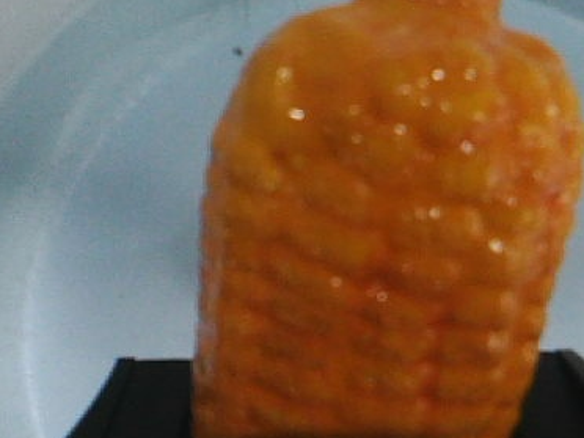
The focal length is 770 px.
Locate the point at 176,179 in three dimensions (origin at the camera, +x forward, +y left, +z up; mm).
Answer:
(157, 23, 8)

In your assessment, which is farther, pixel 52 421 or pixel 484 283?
pixel 52 421

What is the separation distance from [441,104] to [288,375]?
0.03 metres

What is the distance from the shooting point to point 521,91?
0.262 feet

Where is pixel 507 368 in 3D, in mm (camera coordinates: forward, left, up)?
(86, -24, -17)

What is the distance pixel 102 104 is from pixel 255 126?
0.269ft

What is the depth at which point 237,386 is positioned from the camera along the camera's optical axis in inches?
3.40

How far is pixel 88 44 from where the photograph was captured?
15.9cm

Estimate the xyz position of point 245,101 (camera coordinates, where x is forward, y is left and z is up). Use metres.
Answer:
(0.083, 0.005, 0.013)

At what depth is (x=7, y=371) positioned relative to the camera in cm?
16.6

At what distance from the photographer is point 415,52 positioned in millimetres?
78

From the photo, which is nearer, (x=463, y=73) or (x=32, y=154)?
(x=463, y=73)

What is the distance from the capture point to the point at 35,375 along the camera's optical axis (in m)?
0.17

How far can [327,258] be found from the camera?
81 mm

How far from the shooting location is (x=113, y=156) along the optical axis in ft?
0.52

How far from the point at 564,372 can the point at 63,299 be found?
0.10 meters

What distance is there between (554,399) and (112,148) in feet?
0.32

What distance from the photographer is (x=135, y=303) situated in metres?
0.16

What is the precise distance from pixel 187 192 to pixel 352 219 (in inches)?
3.22

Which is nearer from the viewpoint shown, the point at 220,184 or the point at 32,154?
the point at 220,184
